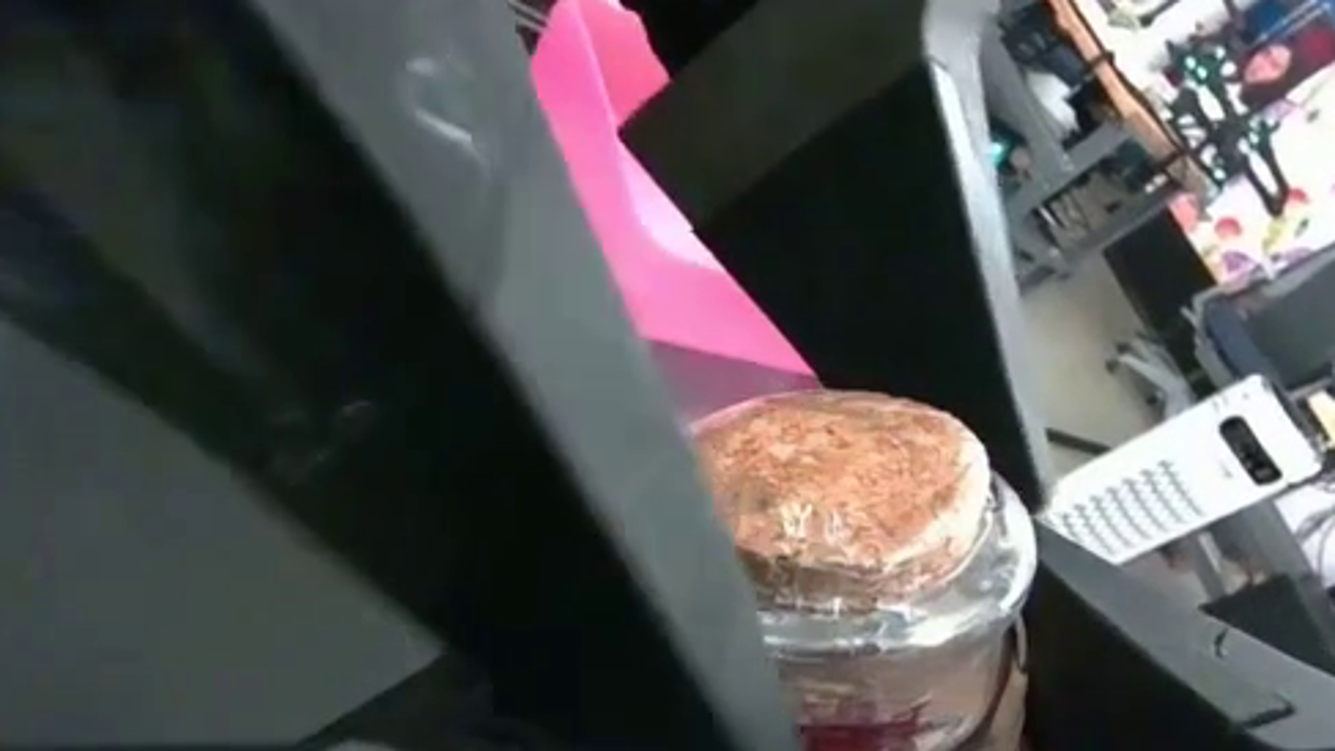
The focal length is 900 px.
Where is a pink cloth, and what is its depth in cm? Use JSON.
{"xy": [577, 61], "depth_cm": 44.5}
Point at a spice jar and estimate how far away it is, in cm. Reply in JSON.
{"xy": [875, 516], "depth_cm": 8.0}
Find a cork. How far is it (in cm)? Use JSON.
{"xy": [845, 472], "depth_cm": 8.5}
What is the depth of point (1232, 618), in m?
2.373
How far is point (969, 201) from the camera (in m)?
0.104
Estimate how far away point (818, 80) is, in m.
0.110
